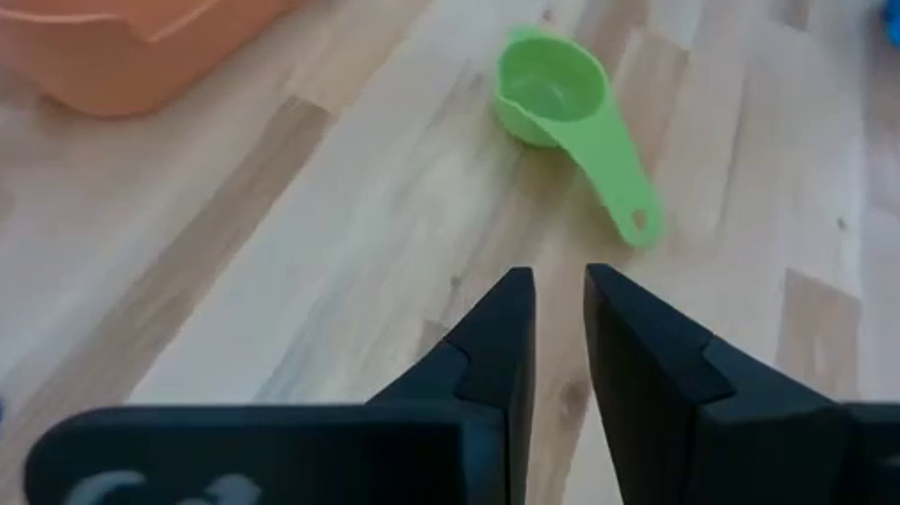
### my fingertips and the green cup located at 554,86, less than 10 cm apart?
No.

